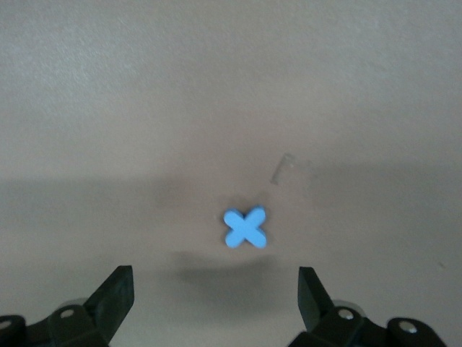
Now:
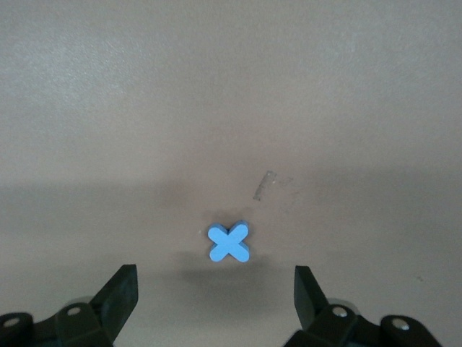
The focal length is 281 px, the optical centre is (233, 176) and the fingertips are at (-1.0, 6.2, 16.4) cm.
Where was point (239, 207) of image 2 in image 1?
[256, 191]
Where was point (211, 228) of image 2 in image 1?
[227, 213]
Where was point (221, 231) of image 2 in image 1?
[237, 216]
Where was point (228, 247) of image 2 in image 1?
[245, 232]
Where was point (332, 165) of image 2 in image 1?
[352, 147]
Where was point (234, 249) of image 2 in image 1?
[251, 234]
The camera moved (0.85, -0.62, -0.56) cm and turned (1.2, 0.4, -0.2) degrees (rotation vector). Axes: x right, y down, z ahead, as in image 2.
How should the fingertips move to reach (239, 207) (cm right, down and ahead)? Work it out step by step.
In image 1: (256, 191)
Lens distortion: small
With the camera's turn undone = (256, 191) rotated by (-1.2, -0.4, 0.2) degrees = (254, 197)
Disparity in x = 254 - 239 = 15 px
Pixels from centre = 254 - 233 = 21 px
Depth = (focal length * move right - pixels from centre * move ahead) / disparity = (281 * 0.85 - 21 * (-0.56)) / 15 = (238.85 - (-11.76)) / 15 = 250.61 / 15 = 16.7 cm
Right of the camera = (x - centre x) * depth / focal length = (239 - 233) * 16.7 / 281 = 0.4 cm
Down from the camera = (y - centre y) * depth / focal length = (207 - 176) * 16.7 / 281 = 1.8 cm
Offset = (right, down, depth) - fingertips = (0.4, 1.8, 16.7) - (-1.0, 6.2, 16.4) = (1.4, -4.4, 0.3) cm
If I closed now, would that point be between the fingertips? no
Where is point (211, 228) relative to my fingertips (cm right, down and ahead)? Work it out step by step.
In image 1: (227, 213)
Lens distortion: small
With the camera's turn undone = (227, 213) rotated by (-1.2, -0.4, 0.2) degrees = (225, 219)
Disparity in x = 225 - 211 = 14 px
Pixels from centre = 225 - 233 = -8 px
Depth = (focal length * move right - pixels from centre * move ahead) / disparity = (281 * 0.85 - (-8) * (-0.56)) / 14 = (238.85 - 4.48) / 14 = 234.37 / 14 = 16.7 cm
Right of the camera = (x - centre x) * depth / focal length = (211 - 233) * 16.7 / 281 = -1.3 cm
Down from the camera = (y - centre y) * depth / focal length = (228 - 176) * 16.7 / 281 = 3.1 cm
Offset = (right, down, depth) - fingertips = (-1.3, 3.1, 16.7) - (-1.0, 6.2, 16.4) = (-0.3, -3.1, 0.3) cm
If I closed now, would that point be between the fingertips? no
